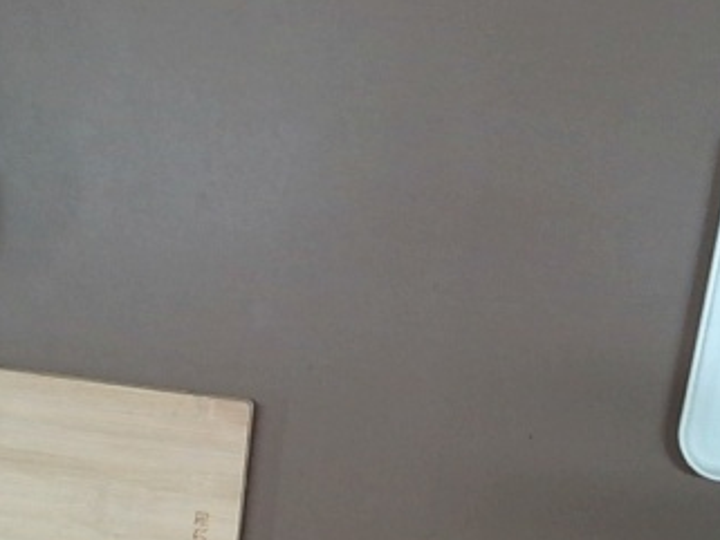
Camera-to-point (285, 173) range?
A) 1.104 meters
B) 1.938 meters
C) 3.403 meters
D) 0.628 meters
D) 0.628 meters
Camera-to-point (297, 534) range?
A) 0.630 meters
B) 0.344 meters
A) 0.630 meters
Camera-to-point (194, 166) range?
A) 0.632 meters
B) 0.391 meters
A) 0.632 meters
